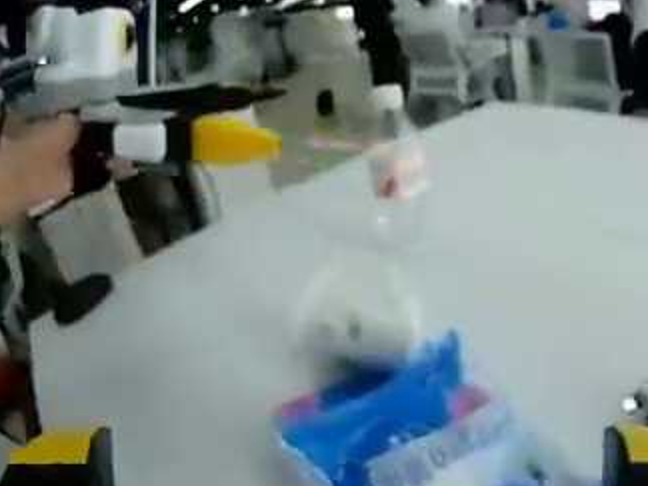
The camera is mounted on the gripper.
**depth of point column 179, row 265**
About 55.8 centimeters

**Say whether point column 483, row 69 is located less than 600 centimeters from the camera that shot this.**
Yes

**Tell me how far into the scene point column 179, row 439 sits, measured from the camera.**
About 28.6 centimeters

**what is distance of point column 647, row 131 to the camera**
About 68.3 centimeters

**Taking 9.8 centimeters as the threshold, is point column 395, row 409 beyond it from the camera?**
Yes

